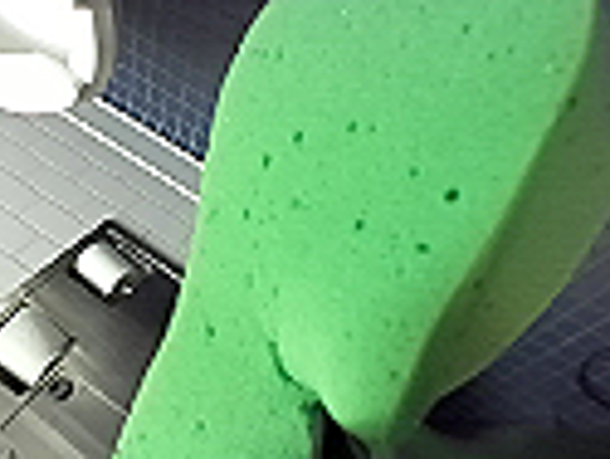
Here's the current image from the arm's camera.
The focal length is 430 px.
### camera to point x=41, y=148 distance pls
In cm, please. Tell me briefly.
The depth is 104 centimeters.

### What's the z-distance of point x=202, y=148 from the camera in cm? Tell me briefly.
Maybe 109 centimeters.

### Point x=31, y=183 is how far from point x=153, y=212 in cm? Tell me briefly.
Somewhere around 30 centimeters.

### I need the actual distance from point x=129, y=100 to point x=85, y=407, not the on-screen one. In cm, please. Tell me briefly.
It's about 78 centimeters.

